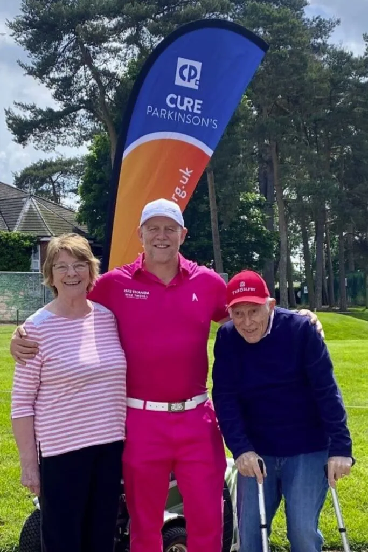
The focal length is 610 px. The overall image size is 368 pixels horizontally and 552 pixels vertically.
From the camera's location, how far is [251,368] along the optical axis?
302 cm

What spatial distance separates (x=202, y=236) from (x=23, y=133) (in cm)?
1038

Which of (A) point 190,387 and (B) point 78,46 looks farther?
(B) point 78,46

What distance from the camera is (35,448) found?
9.62ft

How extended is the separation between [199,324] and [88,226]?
30.6 metres

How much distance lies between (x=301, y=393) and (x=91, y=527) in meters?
1.22

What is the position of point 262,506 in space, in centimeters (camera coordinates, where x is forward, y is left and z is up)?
(292, -37, -110)

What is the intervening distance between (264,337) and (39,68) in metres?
26.7

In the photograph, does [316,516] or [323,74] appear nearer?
[316,516]

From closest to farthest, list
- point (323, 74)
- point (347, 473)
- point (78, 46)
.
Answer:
point (347, 473), point (78, 46), point (323, 74)

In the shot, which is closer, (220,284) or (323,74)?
(220,284)

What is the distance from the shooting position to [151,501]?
315 centimetres

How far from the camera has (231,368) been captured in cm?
307

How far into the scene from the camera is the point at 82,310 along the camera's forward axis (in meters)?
3.12

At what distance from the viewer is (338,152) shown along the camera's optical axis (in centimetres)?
3819

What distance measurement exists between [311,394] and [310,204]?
1195 inches

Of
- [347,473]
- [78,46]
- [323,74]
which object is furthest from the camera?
[323,74]

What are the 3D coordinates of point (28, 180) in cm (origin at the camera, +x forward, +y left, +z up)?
(5325, 1353, 829)

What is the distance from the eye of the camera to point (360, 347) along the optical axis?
53.0ft

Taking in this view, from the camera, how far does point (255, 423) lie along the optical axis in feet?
10.0

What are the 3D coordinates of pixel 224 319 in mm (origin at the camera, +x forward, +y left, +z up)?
(3447, -228, -248)

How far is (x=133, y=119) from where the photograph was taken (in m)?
5.11

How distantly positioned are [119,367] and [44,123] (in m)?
28.8
